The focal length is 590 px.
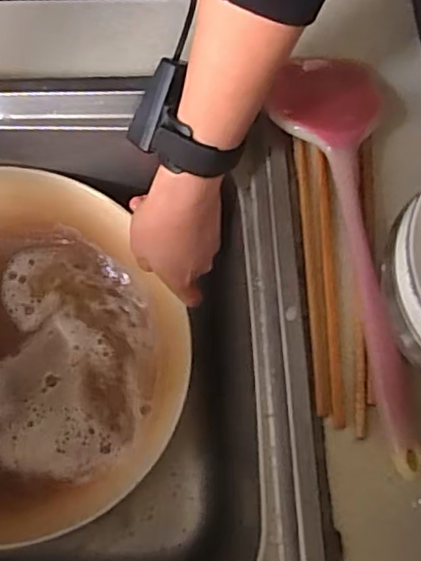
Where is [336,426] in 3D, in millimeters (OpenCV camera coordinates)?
(79, 95, 396)

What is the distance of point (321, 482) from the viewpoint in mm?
383

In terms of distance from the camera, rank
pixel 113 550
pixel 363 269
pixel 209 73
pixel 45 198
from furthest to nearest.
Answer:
pixel 45 198, pixel 113 550, pixel 363 269, pixel 209 73

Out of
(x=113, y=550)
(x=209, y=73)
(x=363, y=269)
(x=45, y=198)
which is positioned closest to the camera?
(x=209, y=73)

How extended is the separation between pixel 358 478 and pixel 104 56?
371mm

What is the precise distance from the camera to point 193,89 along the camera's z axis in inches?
14.97

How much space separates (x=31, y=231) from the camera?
58.4 centimetres

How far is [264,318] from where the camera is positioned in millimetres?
428

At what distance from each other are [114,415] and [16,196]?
0.785 feet

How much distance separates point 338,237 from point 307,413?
0.126m

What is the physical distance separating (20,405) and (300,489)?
29.0 cm

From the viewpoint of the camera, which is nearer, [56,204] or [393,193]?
[393,193]

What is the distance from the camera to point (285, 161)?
17.73 inches

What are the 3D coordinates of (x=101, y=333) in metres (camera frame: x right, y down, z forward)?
(-0.109, 0.052, 0.573)

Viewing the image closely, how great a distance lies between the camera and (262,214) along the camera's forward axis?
0.446 m

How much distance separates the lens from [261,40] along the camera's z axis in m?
0.341

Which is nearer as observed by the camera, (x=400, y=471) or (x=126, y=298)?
(x=400, y=471)

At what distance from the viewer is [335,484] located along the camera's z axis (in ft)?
1.260

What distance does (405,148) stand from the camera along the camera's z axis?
0.462 metres

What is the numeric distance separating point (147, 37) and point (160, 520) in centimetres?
42.6

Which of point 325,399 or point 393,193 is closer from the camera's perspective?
point 325,399

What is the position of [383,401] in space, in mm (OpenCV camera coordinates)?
(109, 77, 394)

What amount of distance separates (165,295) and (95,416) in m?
0.133
